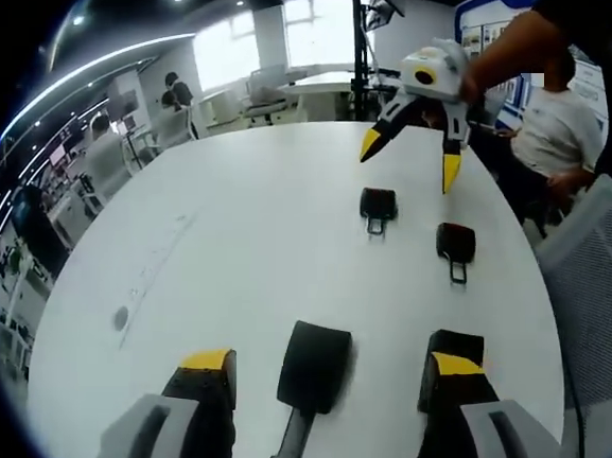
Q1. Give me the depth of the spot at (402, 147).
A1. 485 millimetres

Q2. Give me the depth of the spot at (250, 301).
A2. 243 millimetres

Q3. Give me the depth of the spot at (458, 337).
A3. 142 millimetres

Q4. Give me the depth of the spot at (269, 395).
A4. 162 millimetres

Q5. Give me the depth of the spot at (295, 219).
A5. 335 millimetres

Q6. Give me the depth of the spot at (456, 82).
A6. 181 millimetres

